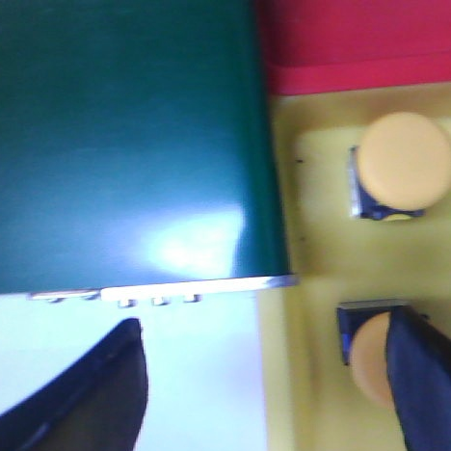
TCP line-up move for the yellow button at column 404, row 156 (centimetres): right 5.2 / up 2.9
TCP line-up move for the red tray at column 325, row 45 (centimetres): right 3.1 / up 6.8
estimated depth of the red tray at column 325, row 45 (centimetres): 26.4
